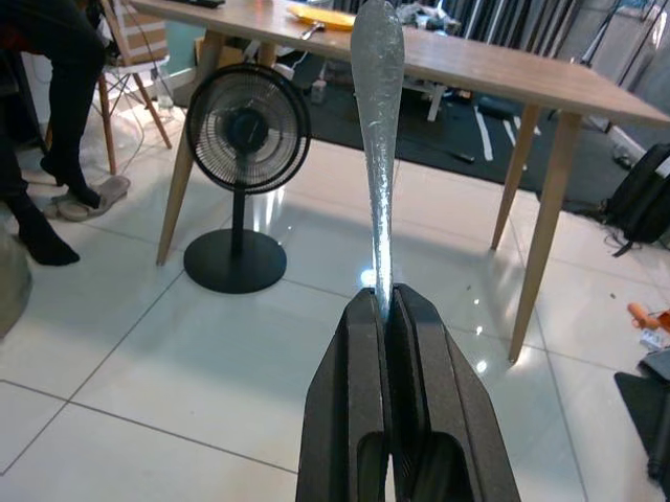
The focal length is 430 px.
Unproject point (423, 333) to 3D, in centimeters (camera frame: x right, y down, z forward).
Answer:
(1.7, 1.7, 8.1)

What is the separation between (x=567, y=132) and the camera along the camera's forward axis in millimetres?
899

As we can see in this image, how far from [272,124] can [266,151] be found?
67 mm

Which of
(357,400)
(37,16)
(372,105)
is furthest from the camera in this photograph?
(37,16)

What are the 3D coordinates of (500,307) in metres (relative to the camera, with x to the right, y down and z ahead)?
(0.523, 0.204, 1.333)

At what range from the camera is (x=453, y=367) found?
76 millimetres

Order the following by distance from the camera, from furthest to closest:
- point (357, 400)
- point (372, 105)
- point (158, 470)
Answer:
1. point (158, 470)
2. point (372, 105)
3. point (357, 400)

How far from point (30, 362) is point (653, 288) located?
6.491ft

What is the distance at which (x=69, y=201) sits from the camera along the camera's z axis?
1403 mm

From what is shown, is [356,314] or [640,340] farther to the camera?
[640,340]

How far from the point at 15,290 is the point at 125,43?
884 millimetres

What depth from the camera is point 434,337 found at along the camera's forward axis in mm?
81

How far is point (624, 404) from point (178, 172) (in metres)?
1.31

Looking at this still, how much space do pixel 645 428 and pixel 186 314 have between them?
117.6 centimetres

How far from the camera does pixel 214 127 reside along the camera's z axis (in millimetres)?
1039

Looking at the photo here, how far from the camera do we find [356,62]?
0.411ft

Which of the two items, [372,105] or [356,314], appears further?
[372,105]

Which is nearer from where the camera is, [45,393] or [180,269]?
[45,393]

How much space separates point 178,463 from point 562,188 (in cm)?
97.6

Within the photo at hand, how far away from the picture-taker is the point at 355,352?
0.246 feet

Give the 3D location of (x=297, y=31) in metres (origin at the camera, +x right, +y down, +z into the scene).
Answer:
(-0.077, -0.441, 0.884)

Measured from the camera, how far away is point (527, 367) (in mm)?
1142

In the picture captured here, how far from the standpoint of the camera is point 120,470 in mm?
783
